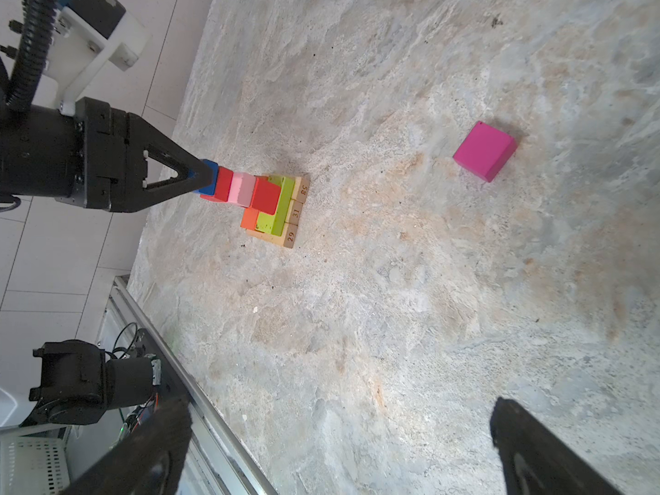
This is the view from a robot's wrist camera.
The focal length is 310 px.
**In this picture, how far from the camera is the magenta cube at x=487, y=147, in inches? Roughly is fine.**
9in

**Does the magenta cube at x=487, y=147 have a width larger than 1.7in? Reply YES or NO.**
NO

